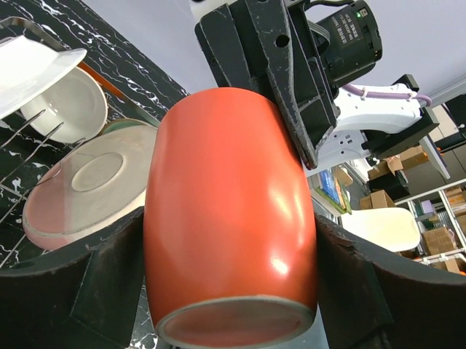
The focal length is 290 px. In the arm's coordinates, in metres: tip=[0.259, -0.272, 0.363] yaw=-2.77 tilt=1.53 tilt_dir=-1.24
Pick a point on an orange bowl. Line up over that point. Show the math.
Orange bowl: at (230, 246)
Going straight down, the gripper lands at: (42, 315)
Error right in the picture ≈ -0.030 m, after correcting for the viewing angle (in raw pixels, the point is right of the landing spot)
Error up in the picture ≈ -0.039 m, after correcting for the viewing angle (in raw pixels, the point is above the landing spot)
Picture right, in the arm's axes = (cos(yaw), sin(yaw)) = (cos(-2.77), sin(-2.77)) = (-0.932, -0.363)
Picture up, in the arm's axes = (-sin(yaw), cos(yaw)) = (0.363, -0.932)
Move = error right * picture right + error up * picture up = -0.030 * (-0.932, -0.363) + (-0.039) * (0.363, -0.932) = (0.014, 0.047) m
New position = tip + move = (0.259, -0.272) + (0.014, 0.047) = (0.273, -0.225) m
Distance to move = sqrt(0.014^2 + 0.047^2) = 0.049 m
Lined up before moving (within 0.02 m)? 0.049 >= 0.02, so no
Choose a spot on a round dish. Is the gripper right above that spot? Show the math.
Round dish: at (75, 102)
Going straight down, the gripper lands at: (42, 315)
Error right in the picture ≈ -0.081 m, after correcting for the viewing angle (in raw pixels, the point is right of the landing spot)
Error up in the picture ≈ 0.266 m
Picture right, in the arm's axes = (cos(yaw), sin(yaw)) = (cos(-2.77), sin(-2.77)) = (-0.932, -0.363)
Picture up, in the arm's axes = (-sin(yaw), cos(yaw)) = (0.363, -0.932)
Move = error right * picture right + error up * picture up = -0.081 * (-0.932, -0.363) + 0.266 * (0.363, -0.932) = (0.172, -0.219) m
New position = tip + move = (0.259, -0.272) + (0.172, -0.219) = (0.431, -0.491) m
Distance to move = sqrt(0.172^2 + (-0.219)^2) = 0.278 m
Lined up (within 0.02 m)? 0.278 >= 0.02, so no
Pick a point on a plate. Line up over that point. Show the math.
Plate: at (31, 67)
Going straight down, the gripper lands at: (42, 315)
Error right in the picture ≈ -0.131 m
Error up in the picture ≈ 0.183 m
Picture right, in the arm's axes = (cos(yaw), sin(yaw)) = (cos(-2.77), sin(-2.77)) = (-0.932, -0.363)
Picture up, in the arm's axes = (-sin(yaw), cos(yaw)) = (0.363, -0.932)
Move = error right * picture right + error up * picture up = -0.131 * (-0.932, -0.363) + 0.183 * (0.363, -0.932) = (0.189, -0.123) m
New position = tip + move = (0.259, -0.272) + (0.189, -0.123) = (0.448, -0.395) m
Distance to move = sqrt(0.189^2 + (-0.123)^2) = 0.225 m
Lined up before moving (within 0.02 m)? 0.225 >= 0.02, so no
